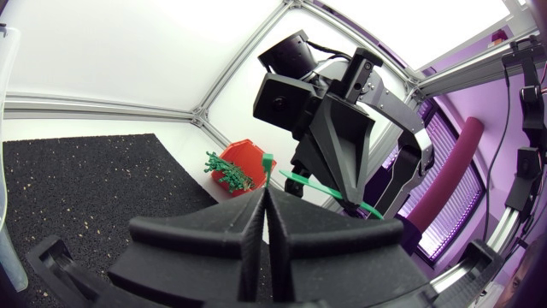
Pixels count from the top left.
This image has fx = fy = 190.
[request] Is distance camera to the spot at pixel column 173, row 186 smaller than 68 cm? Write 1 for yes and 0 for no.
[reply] 1
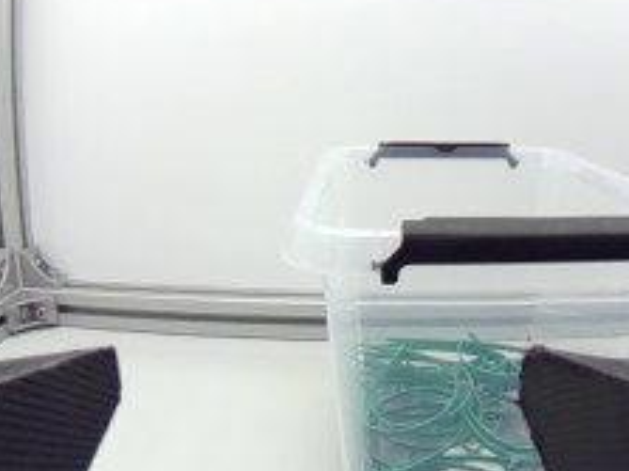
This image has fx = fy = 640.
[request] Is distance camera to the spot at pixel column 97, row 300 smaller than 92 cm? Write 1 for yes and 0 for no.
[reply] 1
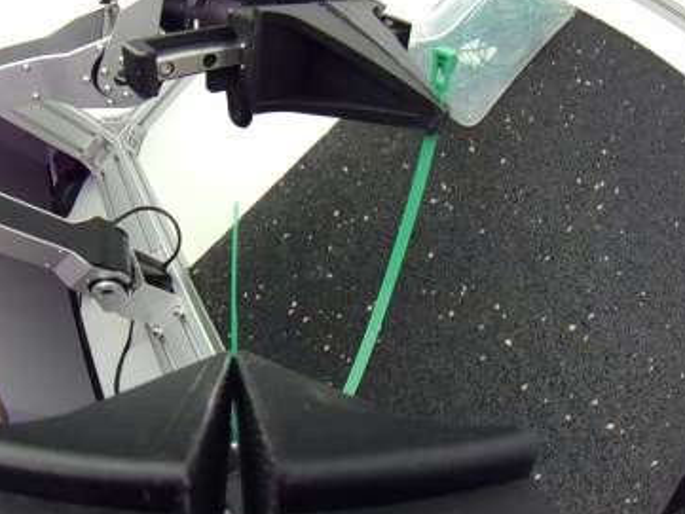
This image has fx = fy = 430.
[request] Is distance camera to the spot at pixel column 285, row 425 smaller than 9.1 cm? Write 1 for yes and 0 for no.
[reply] 1
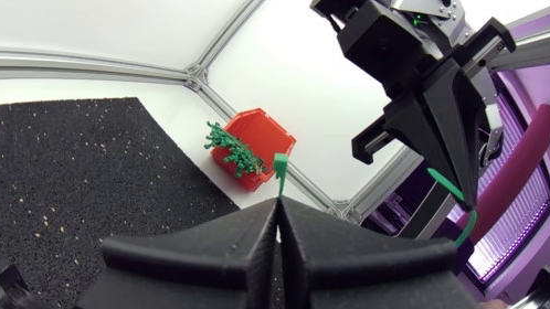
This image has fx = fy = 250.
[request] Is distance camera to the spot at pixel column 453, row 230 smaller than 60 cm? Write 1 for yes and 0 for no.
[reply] 0
